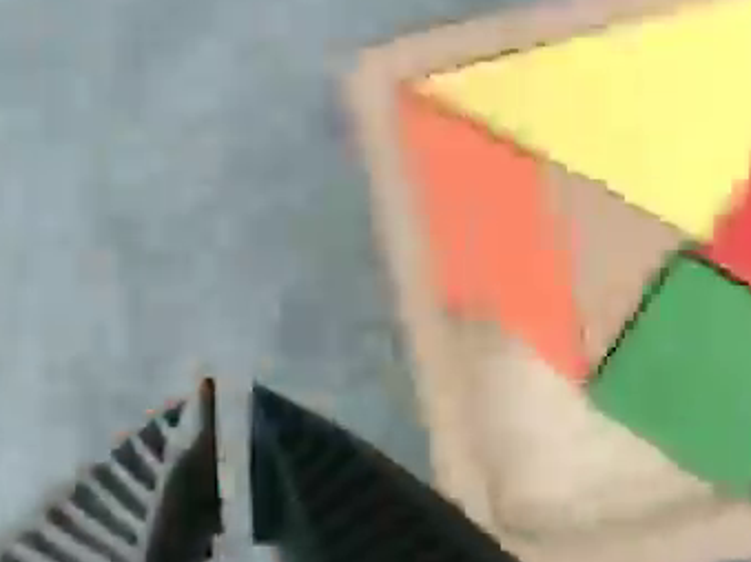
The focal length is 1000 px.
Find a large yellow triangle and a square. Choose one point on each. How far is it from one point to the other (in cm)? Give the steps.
Large yellow triangle: at (661, 107), depth ≈ 18.4 cm
Square: at (710, 375), depth ≈ 18.1 cm
Gap across the image ≈ 4.9 cm
Depth gap = 18.4 - 18.1 = 0.3 cm
Straight-line distance = √(gap across the image² + depth gap²) = √(4.9² + 0.3²) = 4.9 cm
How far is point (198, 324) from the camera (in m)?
0.205
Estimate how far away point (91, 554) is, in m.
0.095
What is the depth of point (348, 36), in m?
0.201
